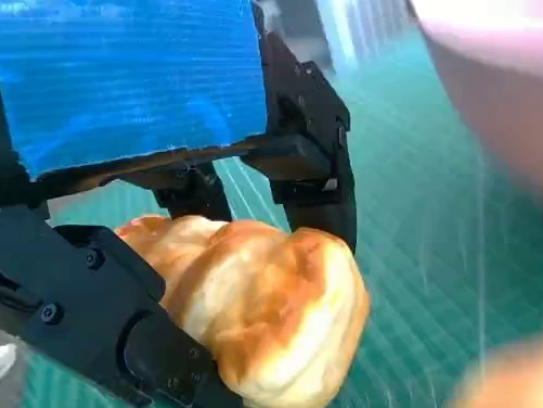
Input: Of point 532,186 and point 399,76, which lies nearer to the camera?
Output: point 532,186
Input: Distance of point 357,84 from the lens? (in centimetres) Number only.
Output: 36.9
Input: Determine the distance from point 502,379 to point 444,168. (in centimetres) Number only.
Output: 14.8
Input: How much distance lies between point 357,84 and point 537,142, point to point? (in centimetres) Number only.
Output: 25.1
Input: camera to point 537,142 distance pls
(in centimetres) Number only.
Output: 13.3
